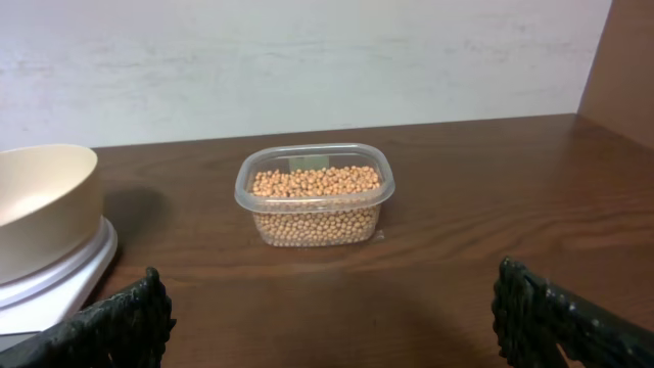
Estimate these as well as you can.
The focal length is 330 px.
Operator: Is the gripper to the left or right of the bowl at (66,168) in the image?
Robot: right
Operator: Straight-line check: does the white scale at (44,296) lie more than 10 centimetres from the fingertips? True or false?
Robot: true
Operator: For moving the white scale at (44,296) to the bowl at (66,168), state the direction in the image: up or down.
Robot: up
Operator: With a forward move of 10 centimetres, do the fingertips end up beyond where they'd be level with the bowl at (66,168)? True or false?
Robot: false
